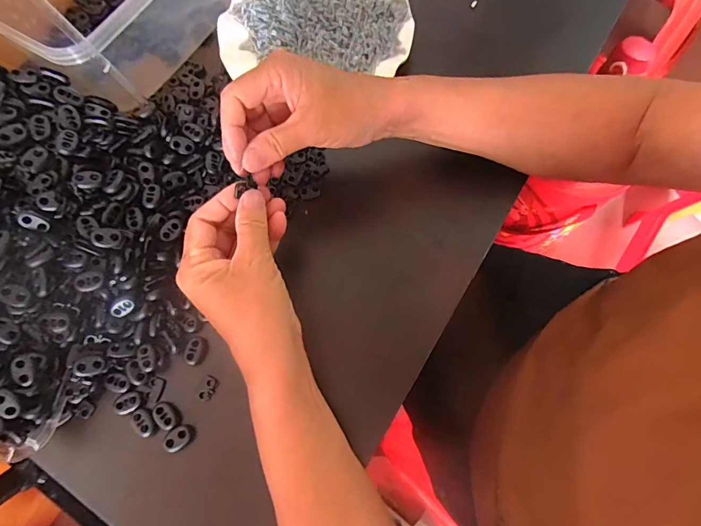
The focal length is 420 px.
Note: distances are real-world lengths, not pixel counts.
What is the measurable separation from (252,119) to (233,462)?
25.7 centimetres

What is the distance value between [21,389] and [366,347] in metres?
0.26

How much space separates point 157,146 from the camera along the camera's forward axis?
36.7 cm

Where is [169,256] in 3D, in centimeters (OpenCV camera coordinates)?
(-15.1, -0.6, 35.4)

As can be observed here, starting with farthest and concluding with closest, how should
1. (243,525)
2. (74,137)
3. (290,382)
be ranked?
1. (74,137)
2. (243,525)
3. (290,382)

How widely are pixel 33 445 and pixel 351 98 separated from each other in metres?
0.34

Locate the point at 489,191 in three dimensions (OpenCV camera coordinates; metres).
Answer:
(0.121, -0.062, 0.368)

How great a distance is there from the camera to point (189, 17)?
1.446 feet

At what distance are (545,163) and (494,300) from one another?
0.23m

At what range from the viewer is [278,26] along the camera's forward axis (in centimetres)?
41.3

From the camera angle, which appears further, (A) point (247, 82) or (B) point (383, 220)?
(B) point (383, 220)

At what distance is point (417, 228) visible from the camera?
0.38 meters

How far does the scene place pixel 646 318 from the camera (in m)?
0.29

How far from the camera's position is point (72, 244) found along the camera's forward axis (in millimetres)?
319

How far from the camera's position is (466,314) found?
21.17 inches

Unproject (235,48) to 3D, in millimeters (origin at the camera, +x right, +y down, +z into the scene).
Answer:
(-112, -210, 414)

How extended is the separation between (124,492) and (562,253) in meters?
1.13

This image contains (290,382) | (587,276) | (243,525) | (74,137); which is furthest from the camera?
(587,276)

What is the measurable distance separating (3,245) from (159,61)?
24.6 centimetres

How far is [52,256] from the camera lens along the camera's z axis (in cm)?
31.1

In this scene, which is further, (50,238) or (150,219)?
(150,219)

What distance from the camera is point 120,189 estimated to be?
34.1 cm

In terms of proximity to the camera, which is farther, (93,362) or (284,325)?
(93,362)
